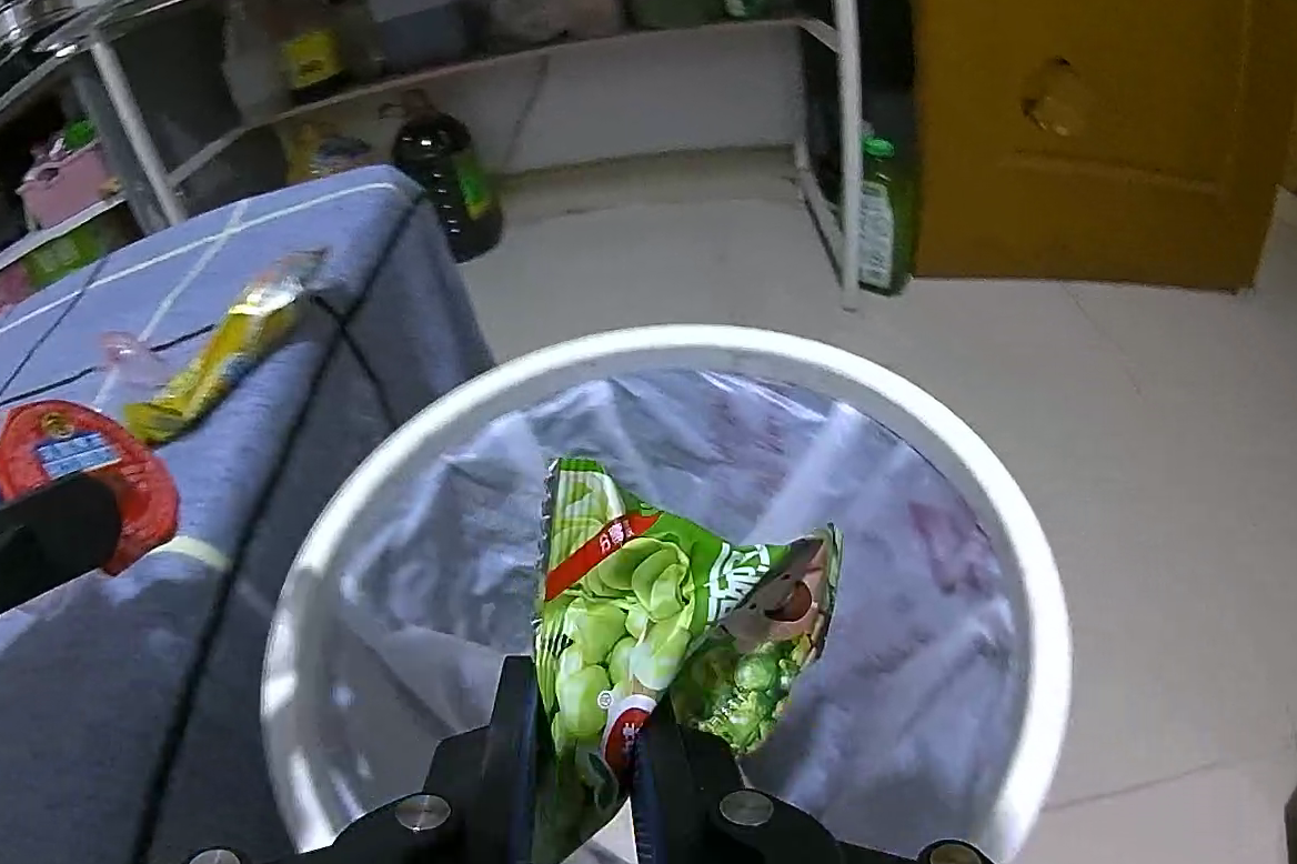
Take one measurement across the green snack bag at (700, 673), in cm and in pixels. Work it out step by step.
True span ≈ 4.3 cm
Opposite edges: (535, 661), (793, 680)
Span in the image = √((793 − 535)² + (680 − 661)²) = 259 px
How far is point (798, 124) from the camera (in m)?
1.11
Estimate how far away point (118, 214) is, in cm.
92.0
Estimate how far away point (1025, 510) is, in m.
0.17
